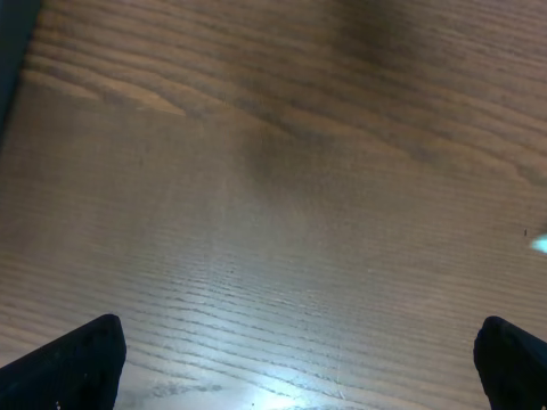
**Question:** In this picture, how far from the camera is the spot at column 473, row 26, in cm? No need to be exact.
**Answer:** approximately 26 centimetres

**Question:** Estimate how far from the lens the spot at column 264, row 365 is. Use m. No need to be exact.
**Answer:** approximately 0.26 metres

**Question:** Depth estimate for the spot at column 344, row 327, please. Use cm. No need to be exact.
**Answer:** approximately 26 centimetres

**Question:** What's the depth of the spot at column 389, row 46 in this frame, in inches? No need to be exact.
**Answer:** approximately 10 inches

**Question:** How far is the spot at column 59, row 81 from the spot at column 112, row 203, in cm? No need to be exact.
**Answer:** approximately 9 centimetres

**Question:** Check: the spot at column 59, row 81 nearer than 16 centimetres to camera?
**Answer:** no

